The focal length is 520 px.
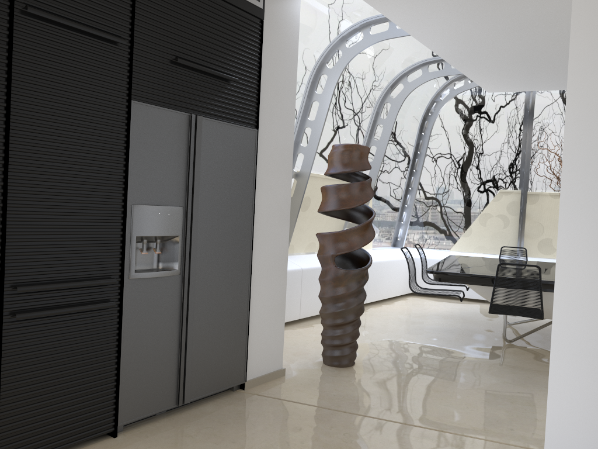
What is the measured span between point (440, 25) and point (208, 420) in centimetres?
361

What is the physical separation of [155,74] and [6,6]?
795 mm

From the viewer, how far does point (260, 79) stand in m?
3.55

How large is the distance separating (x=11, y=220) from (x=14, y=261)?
7.2 inches

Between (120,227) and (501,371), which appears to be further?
(501,371)

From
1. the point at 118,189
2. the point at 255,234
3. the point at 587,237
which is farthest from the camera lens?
the point at 255,234

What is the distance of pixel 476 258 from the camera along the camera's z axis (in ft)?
22.5

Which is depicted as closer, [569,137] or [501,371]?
[569,137]

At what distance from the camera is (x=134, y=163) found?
277 centimetres

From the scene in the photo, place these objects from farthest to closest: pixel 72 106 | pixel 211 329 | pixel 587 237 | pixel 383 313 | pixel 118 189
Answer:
1. pixel 383 313
2. pixel 211 329
3. pixel 118 189
4. pixel 72 106
5. pixel 587 237

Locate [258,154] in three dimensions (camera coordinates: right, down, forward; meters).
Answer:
(-0.28, -0.49, 3.60)

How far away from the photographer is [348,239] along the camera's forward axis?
413 centimetres

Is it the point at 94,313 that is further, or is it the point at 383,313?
the point at 383,313

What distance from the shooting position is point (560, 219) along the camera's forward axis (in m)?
1.58

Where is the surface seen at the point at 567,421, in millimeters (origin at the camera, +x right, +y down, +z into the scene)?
(814, 598, 1570)

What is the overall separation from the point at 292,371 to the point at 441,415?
1.23m

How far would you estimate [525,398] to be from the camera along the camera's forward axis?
3721 mm

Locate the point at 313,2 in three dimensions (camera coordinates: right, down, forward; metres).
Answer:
(0.13, -2.05, 4.80)

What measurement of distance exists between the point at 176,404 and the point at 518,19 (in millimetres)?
3882

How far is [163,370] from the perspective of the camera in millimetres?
3006

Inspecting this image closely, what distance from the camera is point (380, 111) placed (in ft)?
22.8

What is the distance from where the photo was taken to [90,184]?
2.57m

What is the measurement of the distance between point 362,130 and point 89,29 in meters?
4.77
